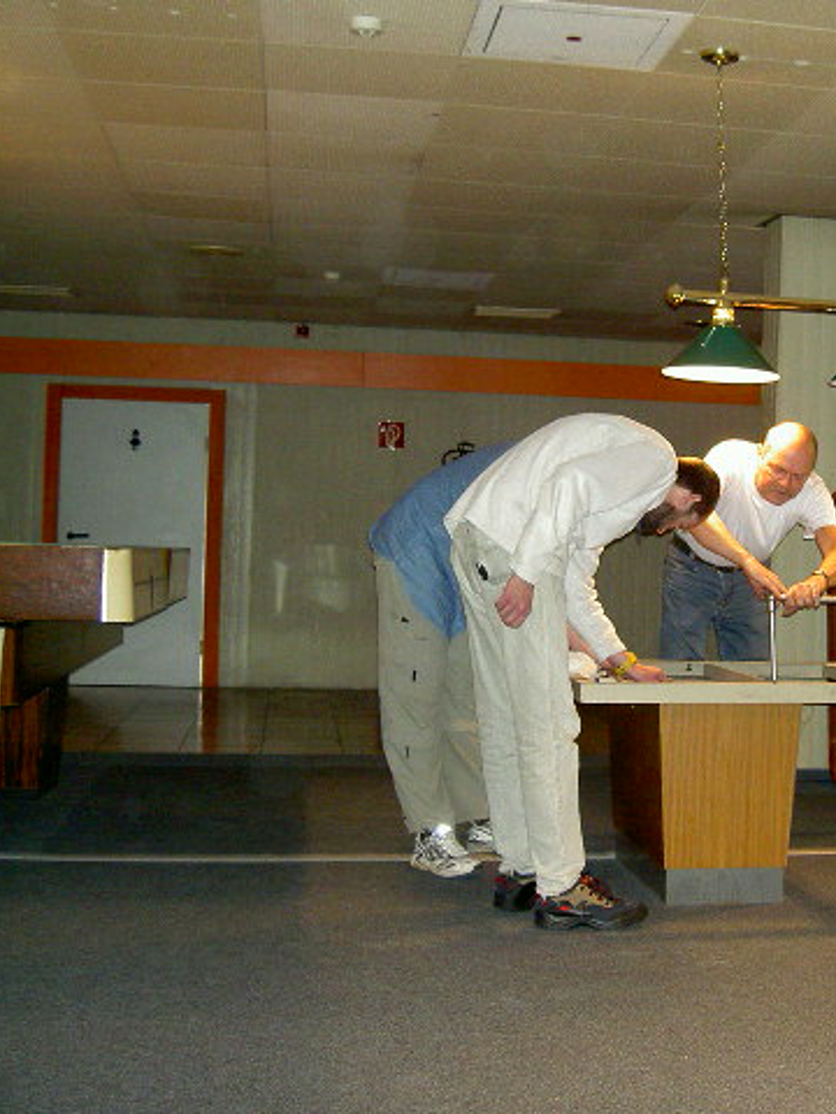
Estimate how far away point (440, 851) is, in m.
5.28
